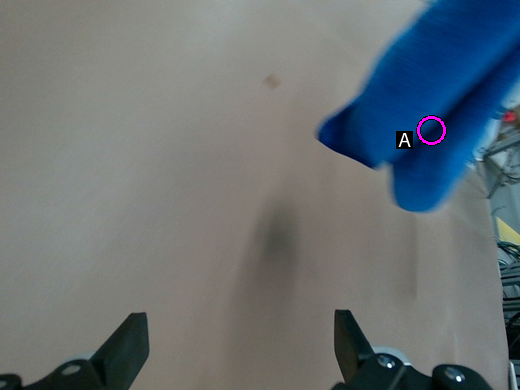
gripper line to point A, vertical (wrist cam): Up by 11.2 centimeters
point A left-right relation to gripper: Right
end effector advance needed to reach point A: 11.9 centimeters
